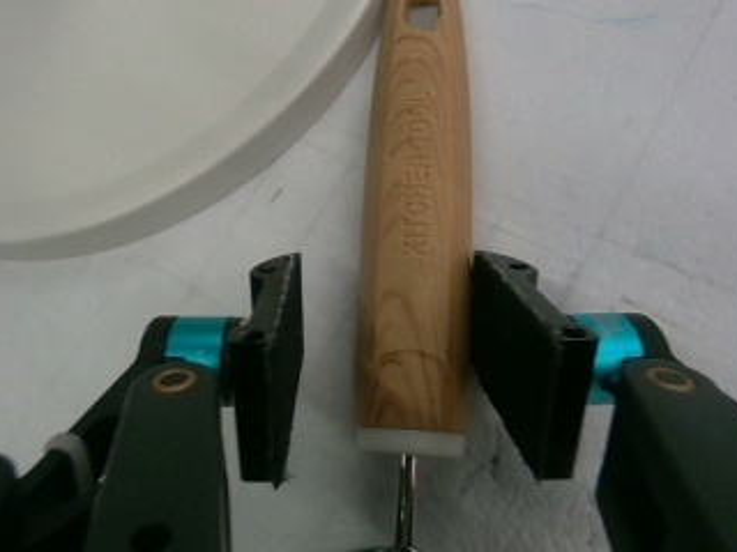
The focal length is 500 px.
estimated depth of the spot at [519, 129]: 12.2 cm
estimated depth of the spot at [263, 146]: 12.4 cm
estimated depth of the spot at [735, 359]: 10.1 cm
